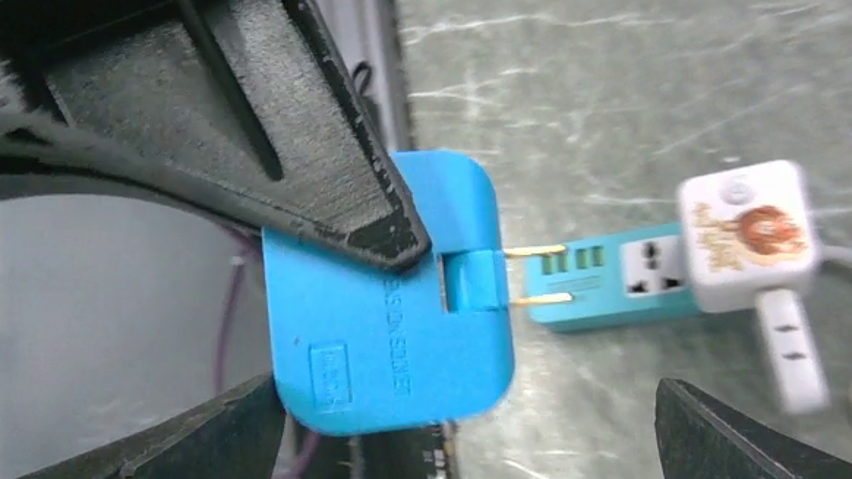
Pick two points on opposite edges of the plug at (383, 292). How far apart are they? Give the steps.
Actual span ≈ 5.5 cm
Edge pixels: (267, 305), (507, 279)
Span in the image = √((507 − 267)² + (305 − 279)²) = 241 px
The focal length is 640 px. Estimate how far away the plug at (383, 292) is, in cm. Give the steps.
Depth = focal length × actual span ÷ span in the image = 640 × 5.5 ÷ 241 = 14.6 cm
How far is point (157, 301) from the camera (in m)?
0.564
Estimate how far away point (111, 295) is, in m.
0.591
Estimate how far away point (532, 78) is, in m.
0.462
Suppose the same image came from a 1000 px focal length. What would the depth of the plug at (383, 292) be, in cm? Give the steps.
Depth = focal length × actual span ÷ span in the image = 1000 × 5.5 ÷ 241 = 22.8 cm
